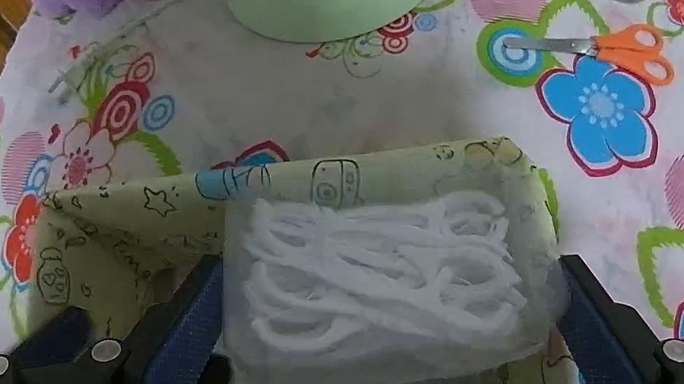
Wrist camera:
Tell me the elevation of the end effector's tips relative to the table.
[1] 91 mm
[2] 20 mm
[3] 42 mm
1
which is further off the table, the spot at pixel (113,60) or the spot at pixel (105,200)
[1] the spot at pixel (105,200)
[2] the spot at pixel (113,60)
1
